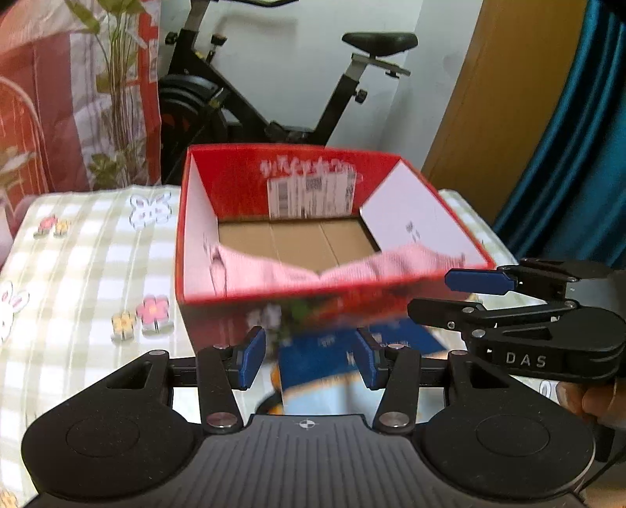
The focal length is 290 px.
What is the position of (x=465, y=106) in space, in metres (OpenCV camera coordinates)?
(0.398, -0.402, 0.587)

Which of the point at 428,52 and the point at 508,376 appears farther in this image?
the point at 428,52

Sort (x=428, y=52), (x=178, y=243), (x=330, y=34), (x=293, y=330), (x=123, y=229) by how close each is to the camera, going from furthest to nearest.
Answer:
(x=330, y=34), (x=428, y=52), (x=123, y=229), (x=293, y=330), (x=178, y=243)

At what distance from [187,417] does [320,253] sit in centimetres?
27.7

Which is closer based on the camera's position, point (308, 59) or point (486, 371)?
point (486, 371)

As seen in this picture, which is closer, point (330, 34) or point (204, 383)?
point (204, 383)

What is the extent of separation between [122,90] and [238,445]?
881 mm

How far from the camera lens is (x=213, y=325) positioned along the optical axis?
20.8 cm

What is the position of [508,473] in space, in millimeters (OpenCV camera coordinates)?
(38, 40, 35)

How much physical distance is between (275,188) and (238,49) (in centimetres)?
101.8

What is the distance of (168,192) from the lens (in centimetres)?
46.3

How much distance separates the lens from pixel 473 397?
61 mm

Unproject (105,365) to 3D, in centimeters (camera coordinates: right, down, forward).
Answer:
(-21.8, 10.8, 24.5)

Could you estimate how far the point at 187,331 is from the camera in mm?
207

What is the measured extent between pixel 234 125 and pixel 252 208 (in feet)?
2.486

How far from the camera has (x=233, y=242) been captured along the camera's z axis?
0.395 metres

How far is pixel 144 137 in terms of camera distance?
0.767 metres

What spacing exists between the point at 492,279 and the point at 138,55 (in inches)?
37.29

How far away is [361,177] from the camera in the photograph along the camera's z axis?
1.374ft

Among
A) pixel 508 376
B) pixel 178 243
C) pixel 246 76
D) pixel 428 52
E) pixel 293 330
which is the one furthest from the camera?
pixel 246 76

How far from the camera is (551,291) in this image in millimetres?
149

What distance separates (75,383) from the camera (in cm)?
21.9

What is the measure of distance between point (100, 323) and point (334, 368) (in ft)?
0.892
